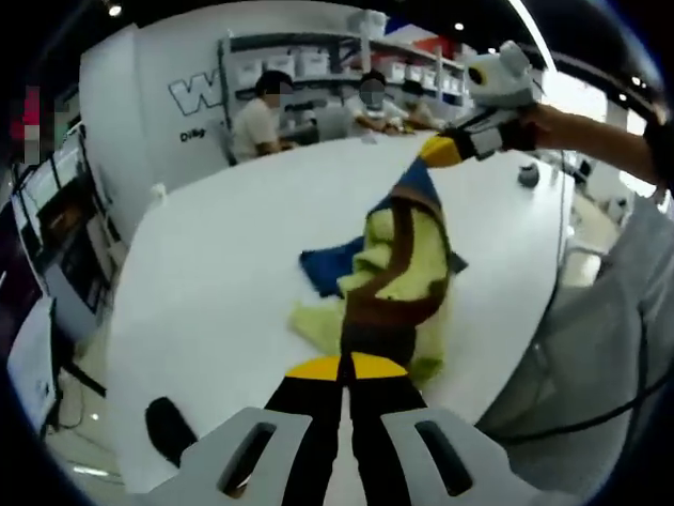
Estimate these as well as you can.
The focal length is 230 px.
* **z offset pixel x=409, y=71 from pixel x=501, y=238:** 185.7 centimeters.
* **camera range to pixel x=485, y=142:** 17.9 centimeters.
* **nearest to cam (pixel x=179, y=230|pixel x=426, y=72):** Pixel x=179, y=230.
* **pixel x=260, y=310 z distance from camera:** 32.1 centimeters.
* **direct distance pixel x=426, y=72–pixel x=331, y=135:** 216.8 centimeters.
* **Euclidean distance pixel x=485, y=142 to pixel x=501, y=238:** 33.0 centimeters.
